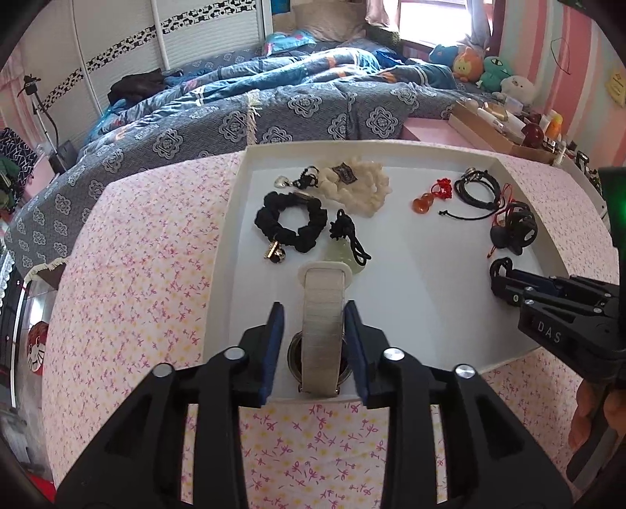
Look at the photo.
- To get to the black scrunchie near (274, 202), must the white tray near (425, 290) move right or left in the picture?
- Left.
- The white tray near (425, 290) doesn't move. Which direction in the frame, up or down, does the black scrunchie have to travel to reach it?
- Down.
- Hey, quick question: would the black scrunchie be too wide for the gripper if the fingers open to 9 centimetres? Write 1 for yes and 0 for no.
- 0
